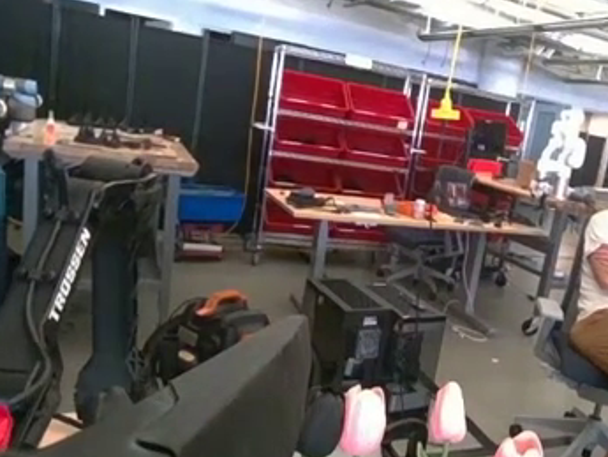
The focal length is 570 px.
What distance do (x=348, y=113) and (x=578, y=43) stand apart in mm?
2536

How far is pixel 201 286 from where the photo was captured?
3719 millimetres

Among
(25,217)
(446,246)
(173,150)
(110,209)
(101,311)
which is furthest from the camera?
(446,246)

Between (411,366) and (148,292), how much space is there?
1.59 metres

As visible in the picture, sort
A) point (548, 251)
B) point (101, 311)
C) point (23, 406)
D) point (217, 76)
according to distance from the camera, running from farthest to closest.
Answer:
1. point (217, 76)
2. point (548, 251)
3. point (101, 311)
4. point (23, 406)

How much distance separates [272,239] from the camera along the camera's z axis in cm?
442.9

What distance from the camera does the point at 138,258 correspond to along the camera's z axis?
0.70 metres

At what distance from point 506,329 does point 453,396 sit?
141.49 inches

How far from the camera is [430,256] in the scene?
426.6 cm

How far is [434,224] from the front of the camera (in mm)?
3274

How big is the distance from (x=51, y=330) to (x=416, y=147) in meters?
4.29

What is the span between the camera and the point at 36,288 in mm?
528

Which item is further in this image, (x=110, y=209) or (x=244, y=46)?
(x=244, y=46)

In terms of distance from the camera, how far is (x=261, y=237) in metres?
4.40

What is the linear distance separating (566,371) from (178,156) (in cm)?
202.4

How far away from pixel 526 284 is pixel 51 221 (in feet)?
14.80

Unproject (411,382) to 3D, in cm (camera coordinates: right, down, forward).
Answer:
(49.6, 70.4, 255.2)

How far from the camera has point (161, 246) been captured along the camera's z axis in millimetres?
3087

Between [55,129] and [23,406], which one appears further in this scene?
[55,129]

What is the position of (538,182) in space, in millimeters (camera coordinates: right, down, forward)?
(1587, -314, 3649)

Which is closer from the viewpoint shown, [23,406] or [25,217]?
[23,406]

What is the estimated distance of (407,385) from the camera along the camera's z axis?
2549 millimetres

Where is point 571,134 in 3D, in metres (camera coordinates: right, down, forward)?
(1.724, -0.608, 3.433)
